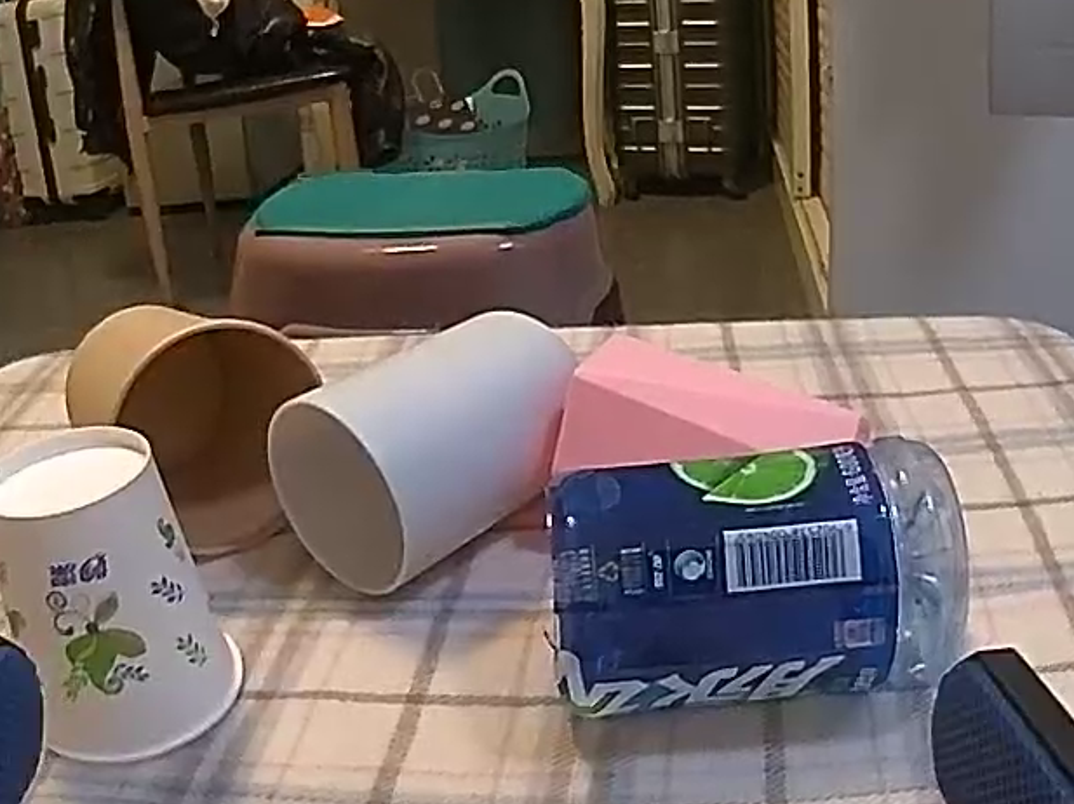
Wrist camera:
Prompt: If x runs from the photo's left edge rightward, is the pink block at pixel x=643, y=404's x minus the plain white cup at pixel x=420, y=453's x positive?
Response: yes

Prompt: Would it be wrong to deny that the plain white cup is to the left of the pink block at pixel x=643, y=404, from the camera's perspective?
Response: yes

